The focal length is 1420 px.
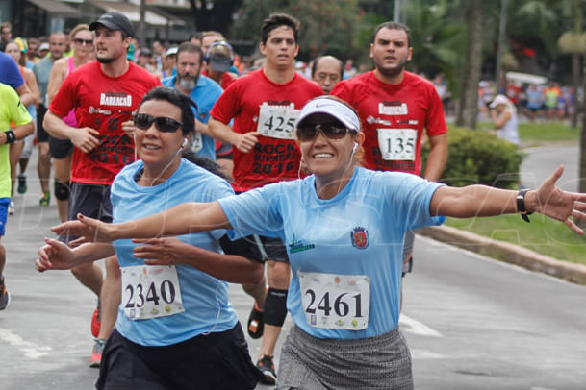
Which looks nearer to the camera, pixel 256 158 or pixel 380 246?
pixel 380 246

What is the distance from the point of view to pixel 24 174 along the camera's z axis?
2091cm

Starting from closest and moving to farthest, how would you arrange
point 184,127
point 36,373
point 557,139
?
point 184,127 → point 36,373 → point 557,139

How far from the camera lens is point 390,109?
28.7 feet

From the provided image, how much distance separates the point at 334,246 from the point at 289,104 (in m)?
4.28

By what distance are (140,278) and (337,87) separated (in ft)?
13.3

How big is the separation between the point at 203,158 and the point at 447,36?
1465 inches

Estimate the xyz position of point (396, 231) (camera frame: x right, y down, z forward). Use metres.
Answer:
(0.33, 0.12, 4.56)

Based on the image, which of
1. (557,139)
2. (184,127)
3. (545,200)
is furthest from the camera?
(557,139)

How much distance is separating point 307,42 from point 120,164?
173 ft

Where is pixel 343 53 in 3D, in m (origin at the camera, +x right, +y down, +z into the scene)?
(2.30, -6.40, 64.29)

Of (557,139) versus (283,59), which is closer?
(283,59)

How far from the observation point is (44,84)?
61.3 ft

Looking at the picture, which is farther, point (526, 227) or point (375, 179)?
point (526, 227)

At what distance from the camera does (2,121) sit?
9.92 meters

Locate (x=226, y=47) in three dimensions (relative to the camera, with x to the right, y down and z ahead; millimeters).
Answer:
(-548, -1219, 11732)

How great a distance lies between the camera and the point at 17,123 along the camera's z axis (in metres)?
10.0

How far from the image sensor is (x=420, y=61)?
42304 mm

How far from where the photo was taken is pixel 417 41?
139 ft

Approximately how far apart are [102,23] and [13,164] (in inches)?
124

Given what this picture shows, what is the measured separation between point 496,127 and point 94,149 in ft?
46.7

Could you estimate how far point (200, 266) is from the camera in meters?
4.69

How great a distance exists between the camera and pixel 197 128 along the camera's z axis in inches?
400
